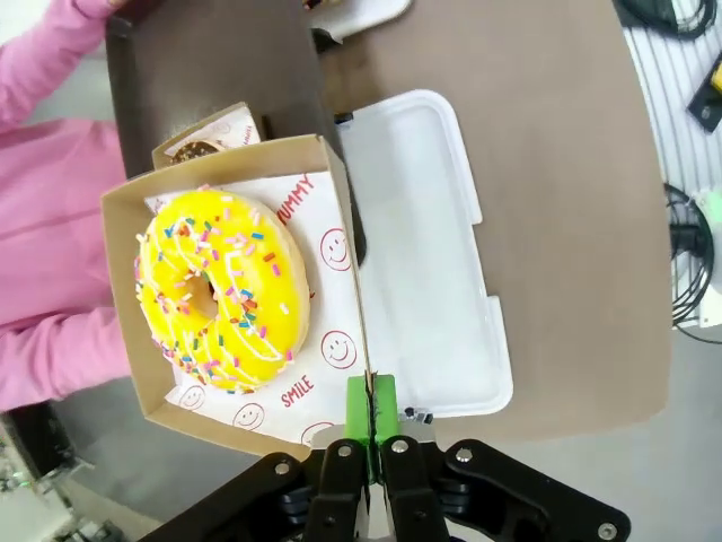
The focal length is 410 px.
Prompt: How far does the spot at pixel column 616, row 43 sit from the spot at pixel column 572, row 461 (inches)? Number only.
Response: 55

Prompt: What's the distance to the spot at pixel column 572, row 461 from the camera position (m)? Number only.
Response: 1.26

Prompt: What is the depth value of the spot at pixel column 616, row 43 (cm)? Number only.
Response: 38

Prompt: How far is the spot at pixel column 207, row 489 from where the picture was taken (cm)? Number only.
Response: 255

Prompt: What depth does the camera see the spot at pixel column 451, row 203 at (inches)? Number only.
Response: 20

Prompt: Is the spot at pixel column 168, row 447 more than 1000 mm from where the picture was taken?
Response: Yes.

